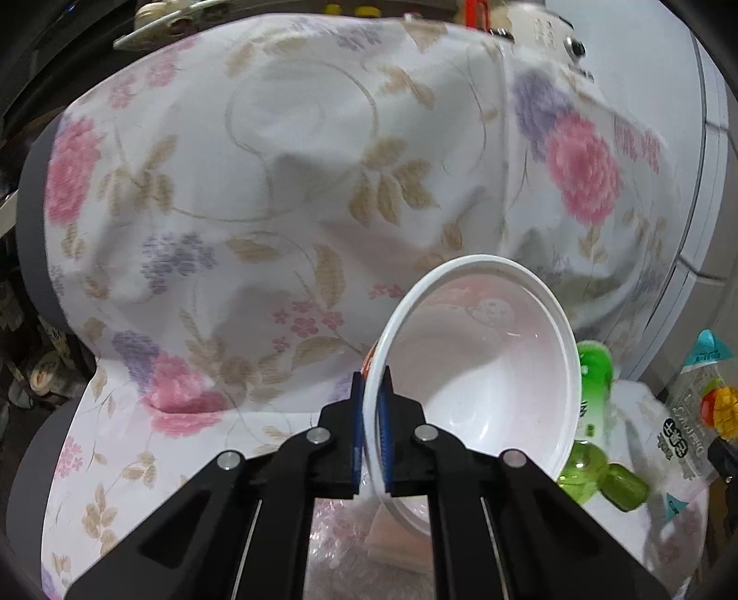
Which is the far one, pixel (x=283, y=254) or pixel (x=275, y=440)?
pixel (x=275, y=440)
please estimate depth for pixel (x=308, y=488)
60 mm
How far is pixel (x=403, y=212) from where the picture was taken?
180 mm
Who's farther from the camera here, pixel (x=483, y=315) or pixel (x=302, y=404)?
pixel (x=302, y=404)
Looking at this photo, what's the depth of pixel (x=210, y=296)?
183 mm
